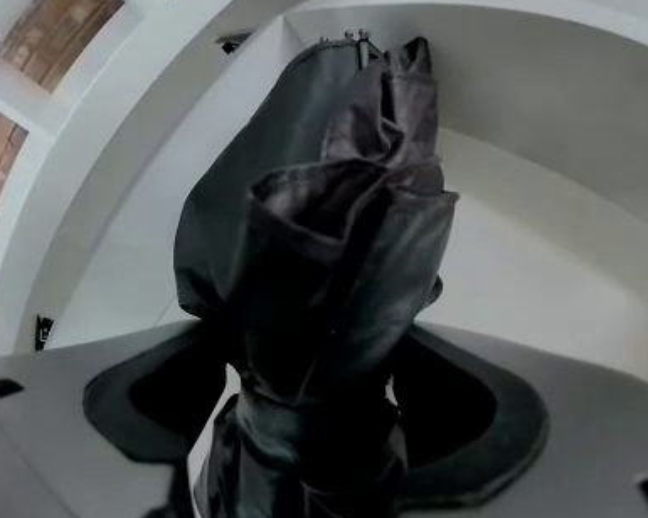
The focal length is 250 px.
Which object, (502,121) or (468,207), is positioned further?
(468,207)

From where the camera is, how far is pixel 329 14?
0.09 meters

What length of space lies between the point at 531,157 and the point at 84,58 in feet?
2.39

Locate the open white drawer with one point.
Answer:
[603, 271]

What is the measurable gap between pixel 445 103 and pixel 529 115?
42 millimetres

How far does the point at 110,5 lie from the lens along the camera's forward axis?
27.6cm

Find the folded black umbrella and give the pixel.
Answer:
(325, 258)

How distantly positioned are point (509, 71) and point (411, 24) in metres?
0.04

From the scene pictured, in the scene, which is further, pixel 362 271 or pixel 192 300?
pixel 192 300

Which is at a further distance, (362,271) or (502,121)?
(502,121)

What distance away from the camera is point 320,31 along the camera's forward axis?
103 mm

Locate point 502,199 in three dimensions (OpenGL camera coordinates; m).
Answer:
(0.092, 0.026, -0.115)

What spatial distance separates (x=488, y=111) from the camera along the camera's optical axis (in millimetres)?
95

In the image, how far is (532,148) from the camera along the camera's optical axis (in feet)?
0.32

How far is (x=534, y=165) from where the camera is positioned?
10.6 cm

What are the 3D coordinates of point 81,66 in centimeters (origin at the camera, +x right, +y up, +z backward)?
(-51.5, 37.4, -29.7)

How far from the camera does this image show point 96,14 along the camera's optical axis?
27.1 cm

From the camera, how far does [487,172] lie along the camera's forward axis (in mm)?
118

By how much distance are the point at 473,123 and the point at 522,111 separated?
0.095 feet
